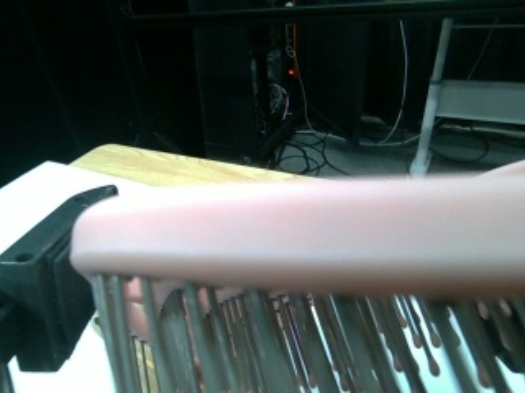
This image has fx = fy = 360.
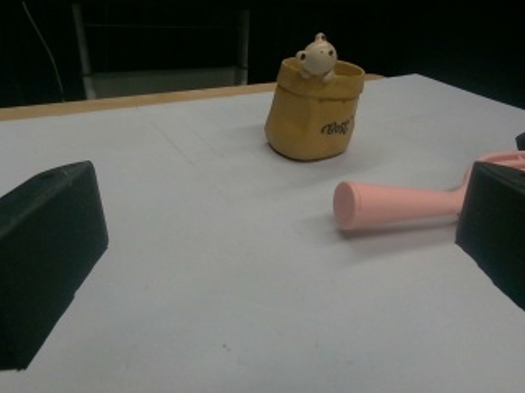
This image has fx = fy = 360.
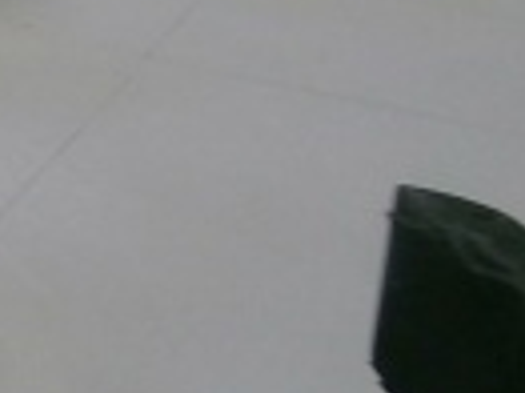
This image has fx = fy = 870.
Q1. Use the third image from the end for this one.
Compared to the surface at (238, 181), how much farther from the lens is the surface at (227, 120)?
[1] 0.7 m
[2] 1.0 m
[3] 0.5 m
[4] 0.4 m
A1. 2

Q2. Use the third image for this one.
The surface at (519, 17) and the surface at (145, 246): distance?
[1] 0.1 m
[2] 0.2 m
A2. 2

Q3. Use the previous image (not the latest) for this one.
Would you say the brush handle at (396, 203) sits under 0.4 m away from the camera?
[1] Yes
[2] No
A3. 1

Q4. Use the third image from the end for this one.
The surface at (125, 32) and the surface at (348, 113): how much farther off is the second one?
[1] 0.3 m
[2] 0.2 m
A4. 1

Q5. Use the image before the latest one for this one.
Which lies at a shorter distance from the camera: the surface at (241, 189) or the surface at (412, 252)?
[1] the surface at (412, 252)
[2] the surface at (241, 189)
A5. 1

